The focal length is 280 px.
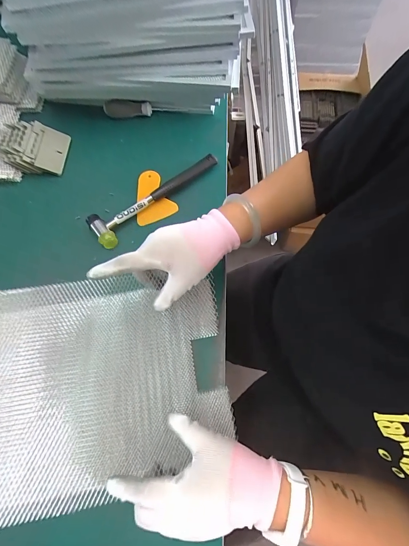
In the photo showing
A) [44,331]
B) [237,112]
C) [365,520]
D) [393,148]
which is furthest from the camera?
[237,112]

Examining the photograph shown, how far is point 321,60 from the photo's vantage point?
1316 millimetres

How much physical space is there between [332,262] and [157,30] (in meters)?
0.439

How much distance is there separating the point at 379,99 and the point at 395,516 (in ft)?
1.295

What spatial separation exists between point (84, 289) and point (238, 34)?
44.4 centimetres

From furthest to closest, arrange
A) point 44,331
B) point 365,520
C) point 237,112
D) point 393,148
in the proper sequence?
point 237,112 > point 44,331 > point 365,520 > point 393,148

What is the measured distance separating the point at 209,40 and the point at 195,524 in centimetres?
63.3

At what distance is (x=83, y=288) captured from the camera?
386 millimetres

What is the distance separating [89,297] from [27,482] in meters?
0.206

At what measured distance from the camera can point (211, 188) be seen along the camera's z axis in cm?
54.0

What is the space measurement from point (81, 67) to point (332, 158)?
17.34 inches

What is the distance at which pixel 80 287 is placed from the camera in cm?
38.6

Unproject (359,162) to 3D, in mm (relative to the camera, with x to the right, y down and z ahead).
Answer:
(146, -102, 250)

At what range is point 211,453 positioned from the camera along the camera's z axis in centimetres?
28.4

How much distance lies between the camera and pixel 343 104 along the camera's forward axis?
991mm

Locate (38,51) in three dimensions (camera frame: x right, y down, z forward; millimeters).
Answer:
(-255, -343, 473)

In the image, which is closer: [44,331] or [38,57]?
[44,331]

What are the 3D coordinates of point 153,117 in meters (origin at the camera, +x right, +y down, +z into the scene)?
(-0.095, -0.303, 0.569)

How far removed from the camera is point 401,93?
0.208m

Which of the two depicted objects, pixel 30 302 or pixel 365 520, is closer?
pixel 365 520

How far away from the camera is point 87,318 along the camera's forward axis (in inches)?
15.31

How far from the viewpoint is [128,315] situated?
0.404m

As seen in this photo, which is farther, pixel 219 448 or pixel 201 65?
pixel 201 65
